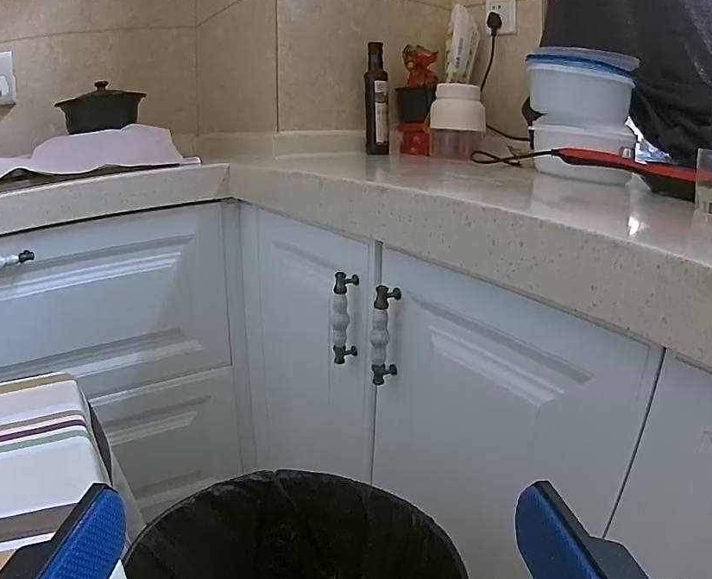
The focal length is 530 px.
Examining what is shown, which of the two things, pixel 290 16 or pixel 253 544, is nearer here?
pixel 253 544

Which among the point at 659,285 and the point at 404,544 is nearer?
the point at 659,285

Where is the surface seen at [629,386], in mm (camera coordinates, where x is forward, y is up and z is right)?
(361, -68, 208)

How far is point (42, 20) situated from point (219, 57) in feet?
1.596

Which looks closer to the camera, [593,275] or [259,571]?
[593,275]

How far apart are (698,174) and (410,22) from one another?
0.746 meters

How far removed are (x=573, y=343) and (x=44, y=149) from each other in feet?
2.942

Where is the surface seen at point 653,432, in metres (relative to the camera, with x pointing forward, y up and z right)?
(0.344, -0.101, 0.225)

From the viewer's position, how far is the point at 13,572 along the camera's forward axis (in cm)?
7.2

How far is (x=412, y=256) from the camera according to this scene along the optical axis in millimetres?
553

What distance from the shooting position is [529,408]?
0.450 metres

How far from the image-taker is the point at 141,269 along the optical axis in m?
0.844

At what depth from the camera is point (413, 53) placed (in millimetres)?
994

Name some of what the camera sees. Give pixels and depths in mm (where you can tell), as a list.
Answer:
- bin [406, 557]: 421 mm
- counter [493, 195]

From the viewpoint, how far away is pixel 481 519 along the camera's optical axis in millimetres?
519

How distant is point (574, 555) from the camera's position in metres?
0.086

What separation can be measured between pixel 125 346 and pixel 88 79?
76.5cm

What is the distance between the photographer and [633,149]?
27.96 inches
